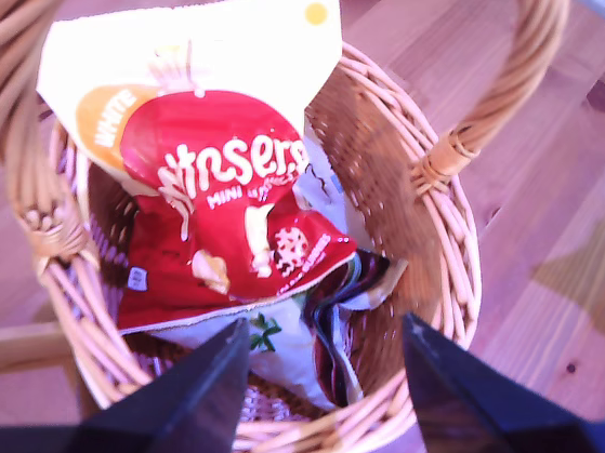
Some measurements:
Check whether the distance from the camera to the red-and-yellow egg bag near (219, 182) is below 20 inches.
A) Yes B) No
A

Check whether the distance from the camera to the spot at pixel (115, 157) is below 3 inches.
A) Yes B) No
B

Check whether the distance from the camera to the spot at pixel (207, 195) is below 18 inches.
A) Yes B) No
A

Check whether the distance from the camera to the spot at pixel (301, 439) is below 3 inches.
A) Yes B) No
B

Check whether the distance from the camera to the spot at pixel (294, 31) is below 10 inches.
A) No B) Yes
B

